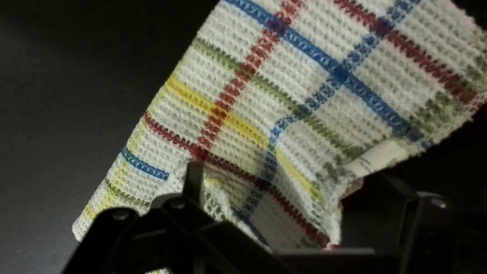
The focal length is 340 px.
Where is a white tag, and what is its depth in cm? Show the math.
Location: (386, 154)
Endpoints: (351, 171), (401, 147)
Size in pixels = √((401 − 351)² + (171 − 147)²) = 55 px
Physical size ≈ 2.5 cm
Depth = focal length × physical size / size in pixels = 340 × 2.5 / 55 = 15.5 cm
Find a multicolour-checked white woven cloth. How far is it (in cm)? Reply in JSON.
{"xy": [335, 71], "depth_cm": 16.3}
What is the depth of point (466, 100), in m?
0.151
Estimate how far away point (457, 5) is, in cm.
16.2
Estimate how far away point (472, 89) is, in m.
0.149
